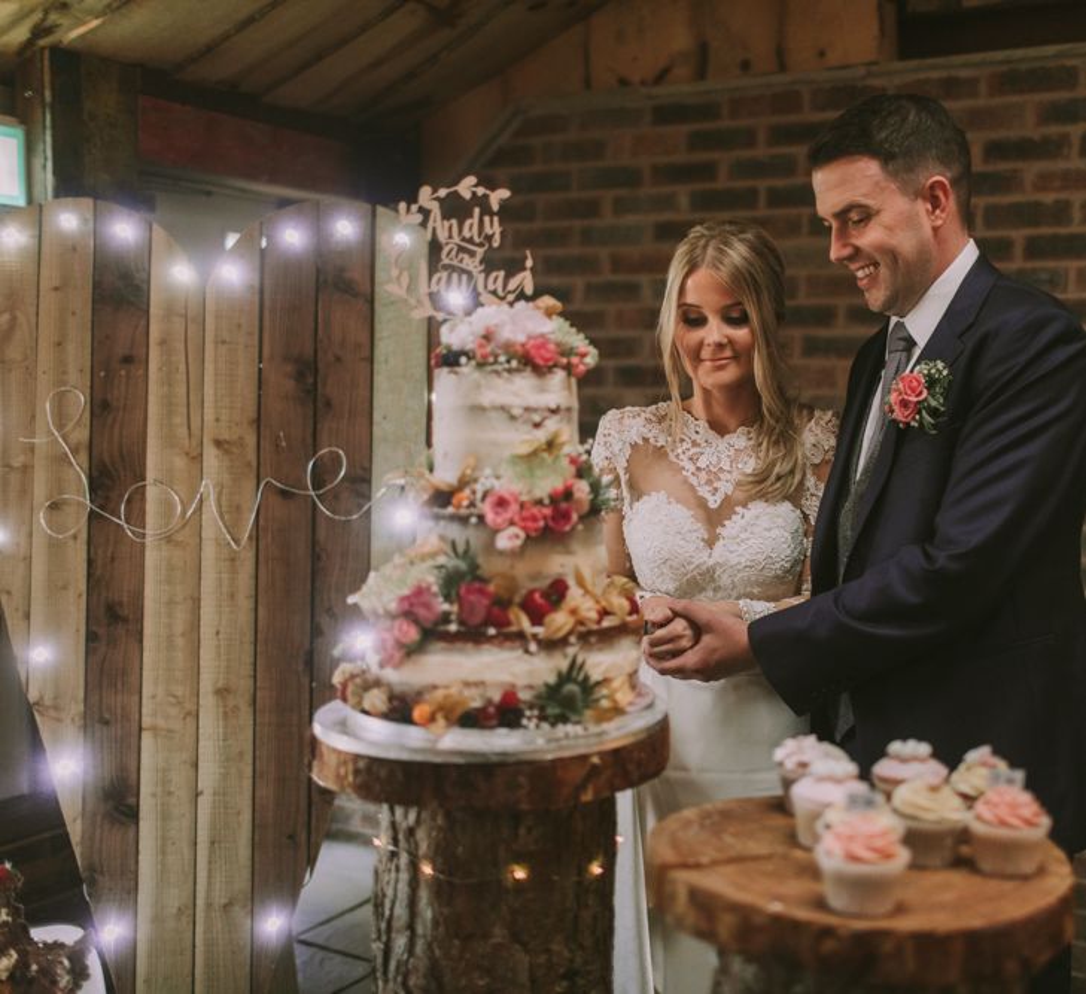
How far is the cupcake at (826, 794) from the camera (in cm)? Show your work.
Edge pixels: (855, 764), (797, 840)
True span ≈ 15.2 cm
Span in pixels = sqrt((855 - 797)^2 + (840 - 764)^2) = 96 px
Focal length ≈ 1300 px
Depth = focal length * true span / span in pixels = 1300 * 15.2 / 96 = 205.8 cm
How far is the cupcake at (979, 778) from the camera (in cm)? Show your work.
Edge pixels: (956, 793), (996, 754)
True span ≈ 9.0 cm
Span in pixels = sqrt((996 - 956)^2 + (793 - 754)^2) = 56 px
Depth = focal length * true span / span in pixels = 1300 * 9.0 / 56 = 208.9 cm
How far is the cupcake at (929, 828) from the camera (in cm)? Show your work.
Edge pixels: (927, 777), (927, 868)
True span ≈ 13.6 cm
Span in pixels = 868 - 777 = 91 px
Depth = focal length * true span / span in pixels = 1300 * 13.6 / 91 = 194.3 cm
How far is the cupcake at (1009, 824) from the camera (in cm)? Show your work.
Edge pixels: (1009, 770), (1009, 877)
True span ≈ 15.7 cm
Span in pixels = 877 - 770 = 107 px
Depth = focal length * true span / span in pixels = 1300 * 15.7 / 107 = 190.7 cm
